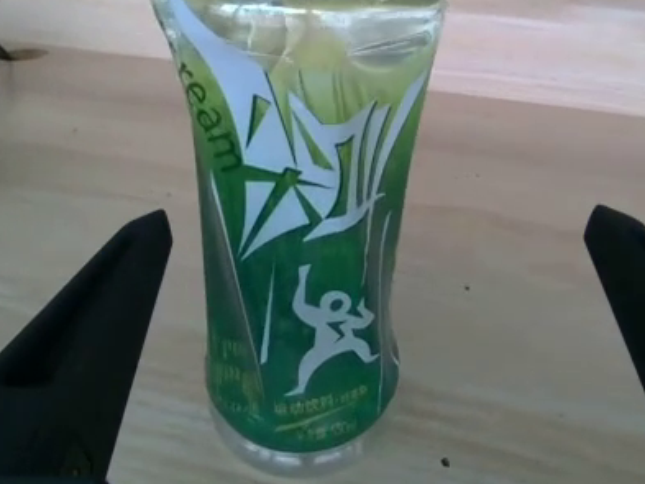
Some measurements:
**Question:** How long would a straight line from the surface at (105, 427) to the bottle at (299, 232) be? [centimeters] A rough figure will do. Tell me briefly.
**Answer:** Somewhere around 6 centimeters.

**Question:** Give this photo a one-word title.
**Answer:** Bottle

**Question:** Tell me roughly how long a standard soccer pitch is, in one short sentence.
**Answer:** A standard soccer pitch is about 105 metres long.

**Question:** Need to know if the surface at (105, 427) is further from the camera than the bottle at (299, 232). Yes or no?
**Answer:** no

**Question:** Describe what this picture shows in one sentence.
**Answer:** A clear plastic drink bottle with a green label stands on a pale wooden surface between two black gripper fingers.

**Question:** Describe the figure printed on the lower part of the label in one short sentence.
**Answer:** It is a simple white human figure with one arm raised.

